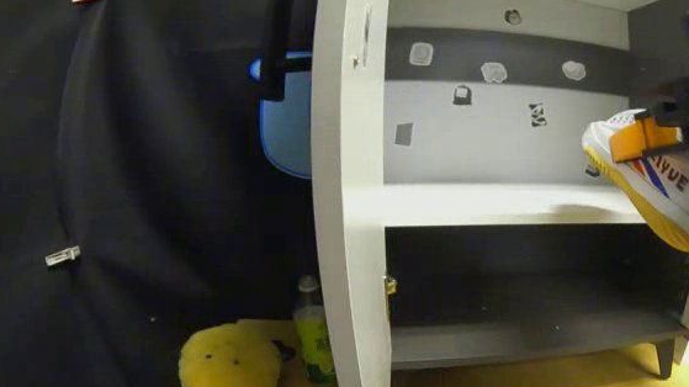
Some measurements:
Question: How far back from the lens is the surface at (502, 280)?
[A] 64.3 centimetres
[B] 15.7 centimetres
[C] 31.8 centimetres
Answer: [A] 64.3 centimetres

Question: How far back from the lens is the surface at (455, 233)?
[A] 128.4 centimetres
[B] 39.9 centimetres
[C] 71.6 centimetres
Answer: [C] 71.6 centimetres

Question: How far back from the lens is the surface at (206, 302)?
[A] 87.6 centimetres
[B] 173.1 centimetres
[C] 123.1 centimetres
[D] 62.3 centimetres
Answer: [A] 87.6 centimetres

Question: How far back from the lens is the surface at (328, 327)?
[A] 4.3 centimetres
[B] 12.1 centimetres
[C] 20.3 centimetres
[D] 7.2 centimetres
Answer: [C] 20.3 centimetres

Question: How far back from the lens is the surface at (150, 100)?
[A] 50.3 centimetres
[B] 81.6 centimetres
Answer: [B] 81.6 centimetres

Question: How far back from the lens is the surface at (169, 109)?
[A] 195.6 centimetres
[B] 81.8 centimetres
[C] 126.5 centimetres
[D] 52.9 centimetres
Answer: [B] 81.8 centimetres

